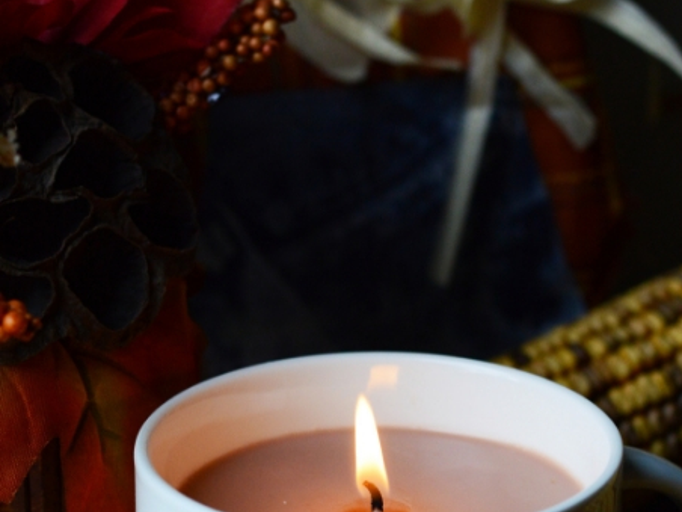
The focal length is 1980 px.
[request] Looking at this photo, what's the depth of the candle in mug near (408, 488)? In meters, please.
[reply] 0.401 m
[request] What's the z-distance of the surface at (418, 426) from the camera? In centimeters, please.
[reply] 42.6 cm
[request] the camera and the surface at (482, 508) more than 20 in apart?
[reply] No
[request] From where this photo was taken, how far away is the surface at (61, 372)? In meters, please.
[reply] 0.390 m
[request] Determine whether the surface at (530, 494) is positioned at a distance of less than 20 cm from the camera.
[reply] No
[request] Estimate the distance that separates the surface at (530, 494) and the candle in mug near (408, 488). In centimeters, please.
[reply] 2.6 cm
